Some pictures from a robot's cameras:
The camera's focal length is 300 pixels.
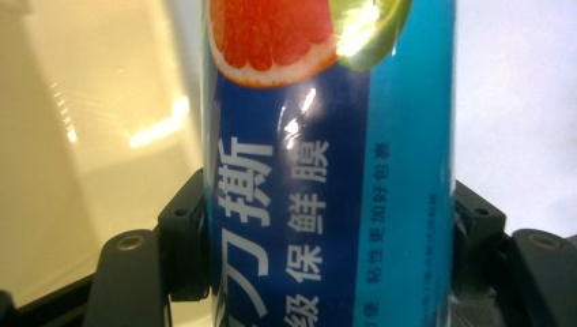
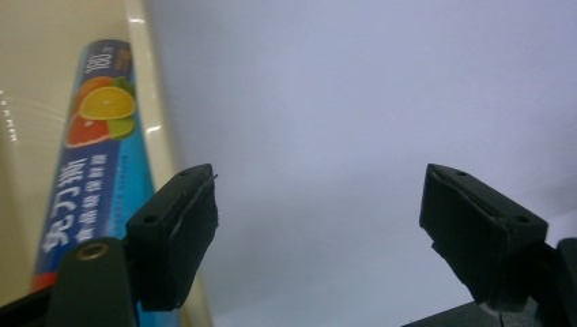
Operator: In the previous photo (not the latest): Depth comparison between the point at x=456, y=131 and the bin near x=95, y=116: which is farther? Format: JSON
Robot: {"result": "point at x=456, y=131"}
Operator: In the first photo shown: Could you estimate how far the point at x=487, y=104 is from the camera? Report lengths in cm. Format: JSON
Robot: {"result_cm": 34.3}
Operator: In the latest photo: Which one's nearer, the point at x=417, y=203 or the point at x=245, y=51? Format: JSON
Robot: {"result": "point at x=245, y=51"}
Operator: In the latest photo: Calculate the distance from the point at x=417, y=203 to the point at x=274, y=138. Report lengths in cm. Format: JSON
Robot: {"result_cm": 18.5}
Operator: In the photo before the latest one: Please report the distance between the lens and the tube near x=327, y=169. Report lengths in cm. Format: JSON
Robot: {"result_cm": 4.8}
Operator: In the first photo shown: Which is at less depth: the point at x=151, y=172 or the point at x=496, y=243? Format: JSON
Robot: {"result": "point at x=496, y=243"}
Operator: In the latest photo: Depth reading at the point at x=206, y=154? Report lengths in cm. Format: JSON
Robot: {"result_cm": 29.3}
